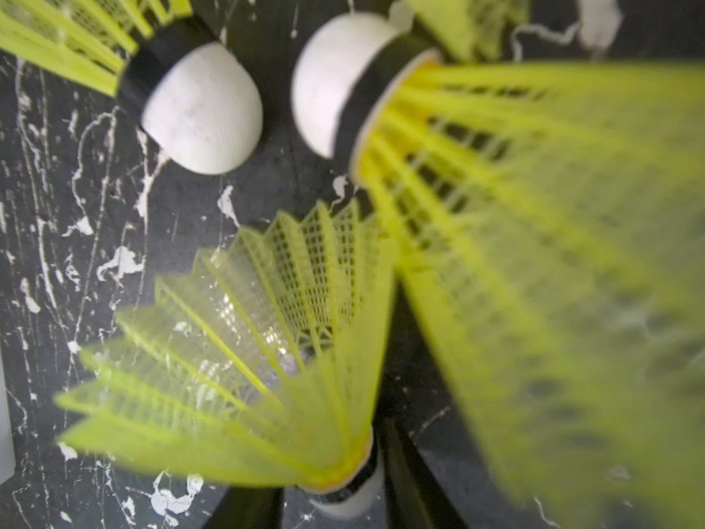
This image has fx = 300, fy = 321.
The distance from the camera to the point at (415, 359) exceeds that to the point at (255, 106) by 2.5 cm.
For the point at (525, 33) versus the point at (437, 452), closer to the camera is the point at (525, 33).
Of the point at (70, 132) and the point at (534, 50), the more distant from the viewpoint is the point at (70, 132).
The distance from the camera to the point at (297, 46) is 7.3 cm.
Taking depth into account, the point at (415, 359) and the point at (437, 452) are 3.2 cm apart.
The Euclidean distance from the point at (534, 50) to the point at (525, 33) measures 0.4 cm.
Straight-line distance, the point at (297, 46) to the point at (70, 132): 7.9 cm.
